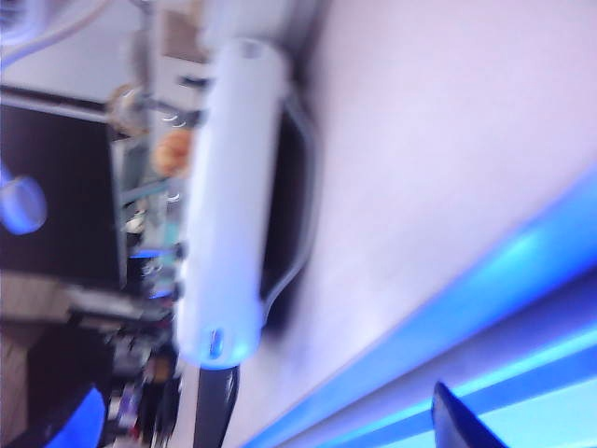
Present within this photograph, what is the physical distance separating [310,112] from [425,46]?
0.392 ft

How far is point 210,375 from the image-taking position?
0.526 m

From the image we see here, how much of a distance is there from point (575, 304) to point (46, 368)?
5.793 feet

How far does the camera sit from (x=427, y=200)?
4.31 inches

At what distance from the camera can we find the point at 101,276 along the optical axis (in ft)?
3.026

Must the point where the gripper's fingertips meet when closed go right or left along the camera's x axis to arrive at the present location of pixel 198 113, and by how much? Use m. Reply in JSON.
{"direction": "left", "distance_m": 0.043}

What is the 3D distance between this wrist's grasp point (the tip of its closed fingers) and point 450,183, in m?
0.064

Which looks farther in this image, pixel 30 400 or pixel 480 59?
pixel 30 400

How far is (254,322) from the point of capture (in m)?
0.199

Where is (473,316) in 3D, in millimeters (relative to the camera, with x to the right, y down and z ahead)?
(43, 24, 108)

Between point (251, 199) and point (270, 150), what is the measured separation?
0.99 inches

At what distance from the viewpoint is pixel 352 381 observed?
15.4cm

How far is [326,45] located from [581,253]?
176 mm

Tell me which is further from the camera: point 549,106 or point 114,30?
point 114,30

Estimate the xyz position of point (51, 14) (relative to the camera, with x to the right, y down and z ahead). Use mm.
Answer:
(-155, -128, 261)

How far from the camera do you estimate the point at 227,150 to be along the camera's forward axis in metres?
0.193

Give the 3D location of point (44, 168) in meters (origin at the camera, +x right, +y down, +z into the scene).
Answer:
(-0.420, -0.088, 0.690)

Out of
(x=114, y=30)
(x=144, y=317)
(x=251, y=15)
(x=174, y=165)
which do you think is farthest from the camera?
(x=144, y=317)

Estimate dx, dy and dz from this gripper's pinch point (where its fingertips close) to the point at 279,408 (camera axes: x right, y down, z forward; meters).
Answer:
(-0.004, 0.057, 0.121)

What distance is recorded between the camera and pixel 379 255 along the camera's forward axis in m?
0.132

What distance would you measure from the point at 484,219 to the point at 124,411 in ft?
6.737

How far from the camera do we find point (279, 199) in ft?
0.728

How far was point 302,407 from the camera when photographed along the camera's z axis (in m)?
0.192

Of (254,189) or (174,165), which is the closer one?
(254,189)

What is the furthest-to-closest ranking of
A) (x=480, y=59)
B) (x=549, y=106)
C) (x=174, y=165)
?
(x=174, y=165)
(x=480, y=59)
(x=549, y=106)

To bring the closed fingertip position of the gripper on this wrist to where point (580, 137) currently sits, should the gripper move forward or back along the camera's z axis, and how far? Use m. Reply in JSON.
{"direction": "back", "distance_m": 0.028}

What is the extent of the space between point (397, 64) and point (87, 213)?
766 mm
